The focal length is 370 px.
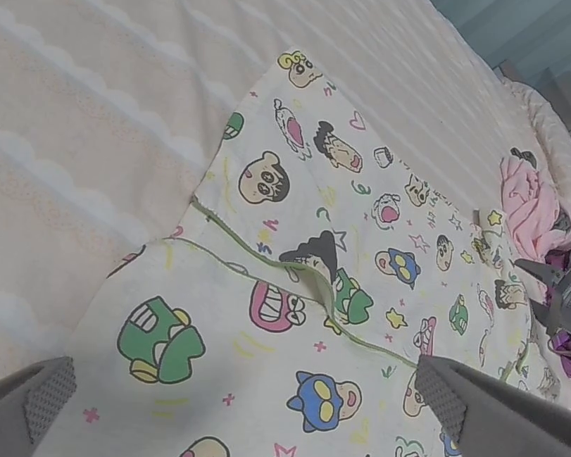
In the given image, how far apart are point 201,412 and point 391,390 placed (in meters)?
0.167

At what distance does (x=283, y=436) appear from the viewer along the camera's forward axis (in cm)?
21.1

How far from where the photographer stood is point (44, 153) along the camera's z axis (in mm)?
183

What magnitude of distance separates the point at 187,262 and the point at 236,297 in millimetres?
40

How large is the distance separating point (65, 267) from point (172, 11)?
25.4cm

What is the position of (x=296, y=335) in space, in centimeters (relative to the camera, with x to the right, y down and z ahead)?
(0.8, 7.2, 24.6)

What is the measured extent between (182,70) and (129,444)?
264mm

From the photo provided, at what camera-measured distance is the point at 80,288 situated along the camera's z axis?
0.175 meters

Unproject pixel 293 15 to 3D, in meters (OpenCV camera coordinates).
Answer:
(0.015, -0.277, 0.429)

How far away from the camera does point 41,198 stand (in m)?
0.176

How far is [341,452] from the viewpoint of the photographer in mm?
233

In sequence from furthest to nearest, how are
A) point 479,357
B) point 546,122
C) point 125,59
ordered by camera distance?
point 546,122 > point 479,357 > point 125,59

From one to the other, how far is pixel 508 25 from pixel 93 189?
5.806ft

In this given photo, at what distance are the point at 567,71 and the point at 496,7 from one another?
59.6 centimetres

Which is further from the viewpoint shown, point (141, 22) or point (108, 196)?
point (141, 22)

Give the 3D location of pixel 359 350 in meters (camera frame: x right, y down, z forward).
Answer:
(0.056, 0.092, 0.273)

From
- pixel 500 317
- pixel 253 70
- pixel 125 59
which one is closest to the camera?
pixel 125 59

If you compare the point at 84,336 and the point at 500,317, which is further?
the point at 500,317

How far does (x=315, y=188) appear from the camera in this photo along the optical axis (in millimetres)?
312

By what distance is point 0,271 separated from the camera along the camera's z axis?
0.492 ft

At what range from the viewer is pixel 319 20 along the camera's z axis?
46.8 centimetres

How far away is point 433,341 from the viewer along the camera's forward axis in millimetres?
346

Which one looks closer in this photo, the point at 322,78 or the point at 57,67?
the point at 57,67
